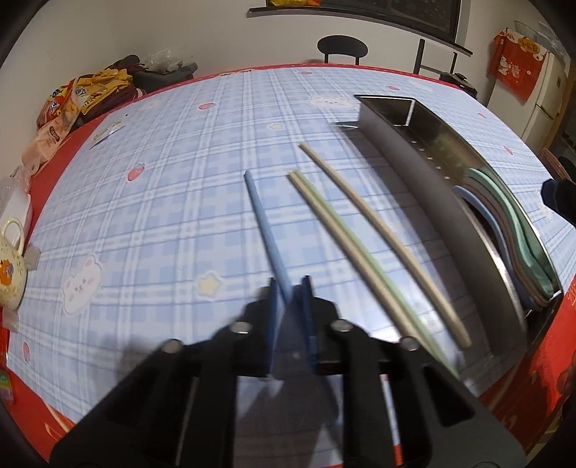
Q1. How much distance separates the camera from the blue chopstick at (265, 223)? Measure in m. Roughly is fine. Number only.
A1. 0.16

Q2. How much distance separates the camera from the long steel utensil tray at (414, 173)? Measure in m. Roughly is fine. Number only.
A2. 0.16

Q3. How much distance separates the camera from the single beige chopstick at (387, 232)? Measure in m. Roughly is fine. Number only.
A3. 0.15

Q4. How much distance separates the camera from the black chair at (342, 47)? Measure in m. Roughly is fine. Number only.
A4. 0.77

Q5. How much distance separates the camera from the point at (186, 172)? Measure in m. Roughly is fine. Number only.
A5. 0.20

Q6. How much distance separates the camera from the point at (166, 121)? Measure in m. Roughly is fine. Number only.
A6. 0.28

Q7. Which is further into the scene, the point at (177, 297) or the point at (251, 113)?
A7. point at (251, 113)

